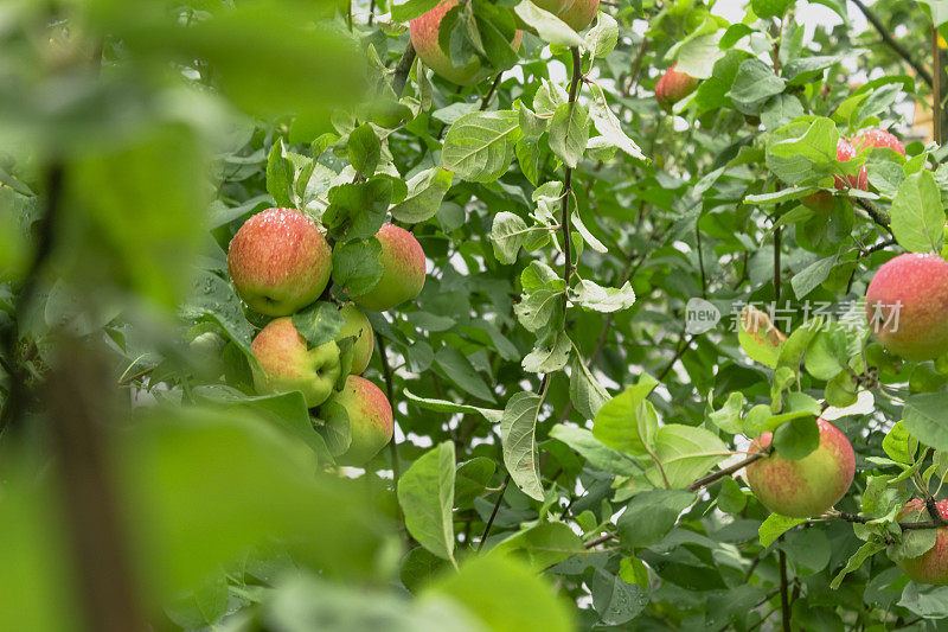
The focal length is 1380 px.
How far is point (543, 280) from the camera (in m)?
0.927
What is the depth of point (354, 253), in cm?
91.0
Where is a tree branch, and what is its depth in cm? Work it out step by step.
Position in the image: (494, 512)
Edge pixels: (478, 551), (508, 472)
Apparent size = √((508 - 478)² + (551 - 472)²) = 85 px
Real size ≈ 6.0 cm
Depth = focal length · real size / apparent size = 1380 · 6.0 / 85 = 97.4 cm
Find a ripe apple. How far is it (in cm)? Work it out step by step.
Position in the image: (804, 474)
Edge pixels: (753, 491), (854, 458)
Apparent size = √((854 - 753)² + (491 - 458)²) = 106 px
Real size ≈ 7.0 cm
Depth = focal length · real size / apparent size = 1380 · 7.0 / 106 = 91.1 cm
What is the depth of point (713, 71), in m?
1.304
